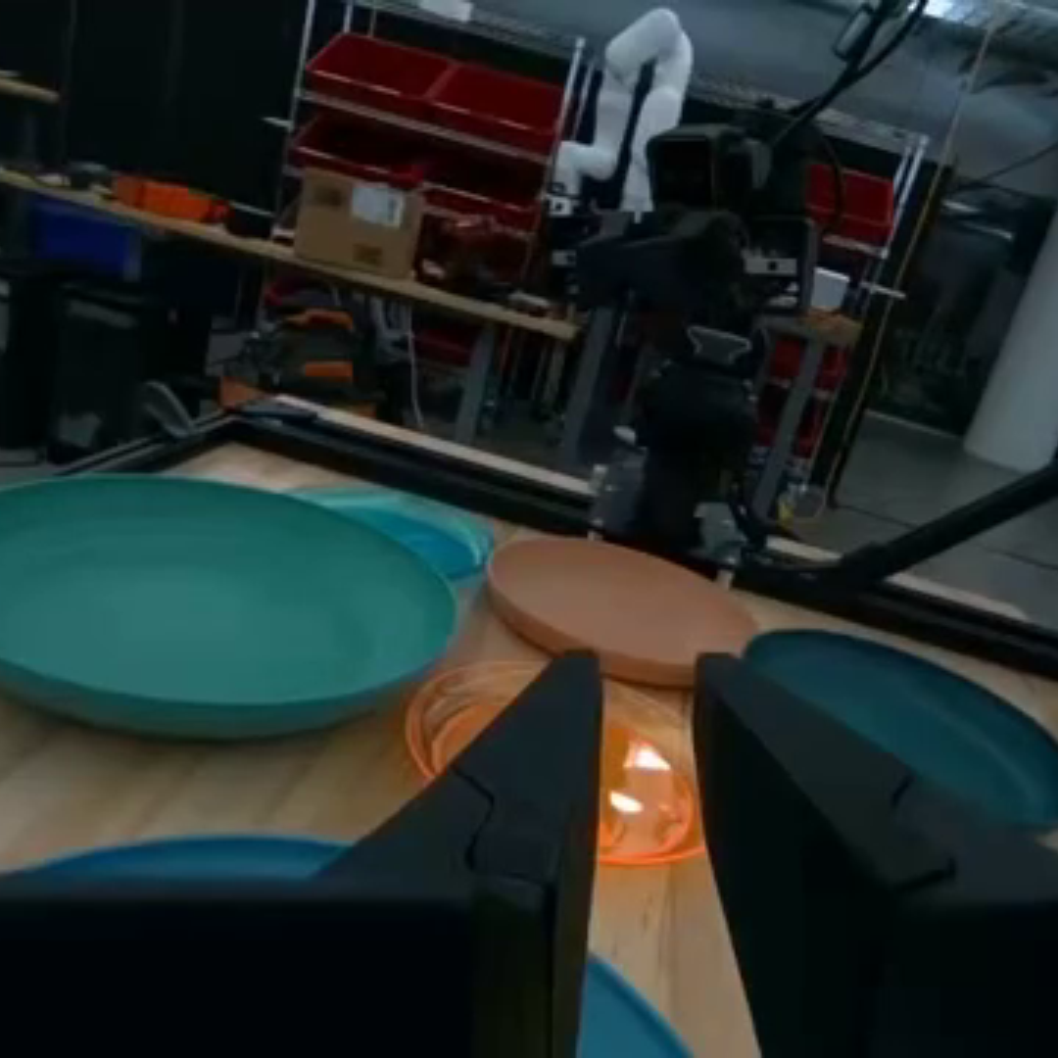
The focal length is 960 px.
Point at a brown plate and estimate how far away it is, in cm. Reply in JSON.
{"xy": [586, 598], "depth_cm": 65.8}
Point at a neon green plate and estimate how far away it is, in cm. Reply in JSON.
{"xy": [183, 606], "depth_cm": 50.1}
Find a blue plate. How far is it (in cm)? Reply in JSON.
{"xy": [965, 739], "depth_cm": 56.3}
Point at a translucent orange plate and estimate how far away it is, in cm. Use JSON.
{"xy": [645, 768], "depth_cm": 47.3}
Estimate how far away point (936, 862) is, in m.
0.061
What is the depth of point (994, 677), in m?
0.706
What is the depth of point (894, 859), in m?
0.061
